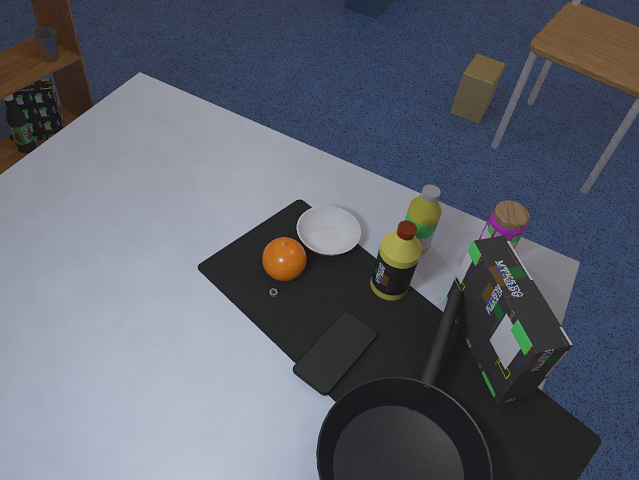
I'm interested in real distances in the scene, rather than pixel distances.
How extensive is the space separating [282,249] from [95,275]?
0.32 metres

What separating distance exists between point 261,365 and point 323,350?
99mm

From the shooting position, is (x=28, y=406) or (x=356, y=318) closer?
(x=28, y=406)

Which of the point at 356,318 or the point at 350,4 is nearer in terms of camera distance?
the point at 356,318

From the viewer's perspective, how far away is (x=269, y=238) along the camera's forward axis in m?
1.07

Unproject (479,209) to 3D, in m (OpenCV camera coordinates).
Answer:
(0.579, -0.111, 2.120)

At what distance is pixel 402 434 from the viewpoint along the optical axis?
2.798ft

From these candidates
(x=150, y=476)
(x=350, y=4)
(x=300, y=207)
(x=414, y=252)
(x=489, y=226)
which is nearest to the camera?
(x=150, y=476)

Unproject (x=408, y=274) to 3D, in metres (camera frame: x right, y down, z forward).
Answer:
(0.146, 0.057, 0.958)

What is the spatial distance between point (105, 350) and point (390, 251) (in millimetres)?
468

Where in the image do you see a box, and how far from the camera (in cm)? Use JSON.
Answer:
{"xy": [506, 321], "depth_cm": 83.8}

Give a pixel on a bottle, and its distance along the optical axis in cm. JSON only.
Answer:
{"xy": [425, 214], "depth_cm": 99.9}

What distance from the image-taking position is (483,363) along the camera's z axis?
3.027ft

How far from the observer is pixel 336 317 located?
3.201 feet

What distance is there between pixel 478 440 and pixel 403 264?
28.0 cm

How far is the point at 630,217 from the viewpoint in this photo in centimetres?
217.0

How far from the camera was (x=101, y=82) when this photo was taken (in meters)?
2.37

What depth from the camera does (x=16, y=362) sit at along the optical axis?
871 millimetres

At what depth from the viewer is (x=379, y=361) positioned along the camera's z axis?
3.054 feet
